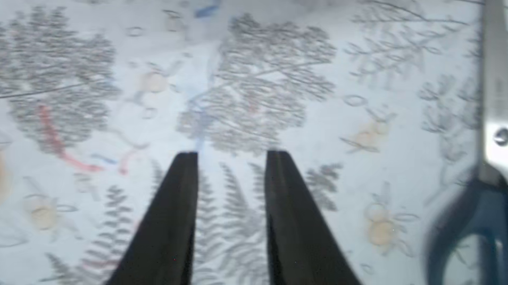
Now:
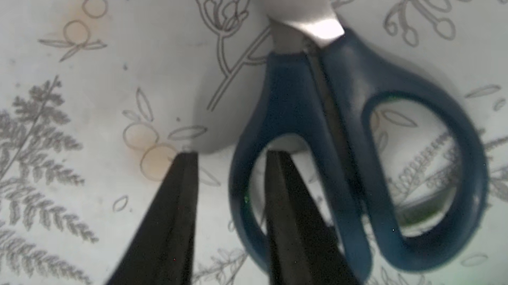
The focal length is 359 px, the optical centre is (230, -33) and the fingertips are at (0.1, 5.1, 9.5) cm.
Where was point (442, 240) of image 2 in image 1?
out of view
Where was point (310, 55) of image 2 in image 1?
[501, 189]
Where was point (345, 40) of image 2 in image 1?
out of view
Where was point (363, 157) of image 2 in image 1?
out of view
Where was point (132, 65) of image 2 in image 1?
[388, 167]
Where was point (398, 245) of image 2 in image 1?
out of view
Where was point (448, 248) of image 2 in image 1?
out of view
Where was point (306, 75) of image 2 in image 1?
[503, 201]
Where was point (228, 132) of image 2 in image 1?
[431, 222]
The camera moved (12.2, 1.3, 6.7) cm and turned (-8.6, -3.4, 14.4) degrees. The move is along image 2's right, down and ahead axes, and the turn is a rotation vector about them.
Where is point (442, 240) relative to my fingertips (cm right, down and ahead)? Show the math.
In image 1: out of view, so can't triangulate
Depth by eye ~ 10.0 cm
Right of the camera ~ 5.9 cm
Down from the camera ~ 7.1 cm
From the fingertips = (right, down, depth) - fingertips = (5.9, 7.1, 10.0) - (0.1, 5.1, 9.5) = (5.8, 2.0, 0.5) cm
Is that point where the fingertips would close? no
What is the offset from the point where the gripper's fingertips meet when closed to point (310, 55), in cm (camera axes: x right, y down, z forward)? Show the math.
In image 1: (501, 189)
Lens distortion: small
Without the rotation = (501, 189) rotated by (8.6, 3.4, -14.4) degrees = (557, 57)
Disparity in x = 557 - 310 = 247 px
Pixels from centre = 557 - 230 = 327 px
Depth = (focal length * move right - pixels from centre * move ahead) / disparity = (359 * 12.2 - 327 * 6.7) / 247 = (4379.8 - 2190.9) / 247 = 2188.9 / 247 = 8.9 cm
Right of the camera ~ 2.0 cm
Down from the camera ~ 2.0 cm
From the fingertips = (right, down, depth) - fingertips = (2.0, 2.0, 8.9) - (0.1, 5.1, 9.5) = (1.9, -3.1, -0.6) cm
Is that point where the fingertips would close? no
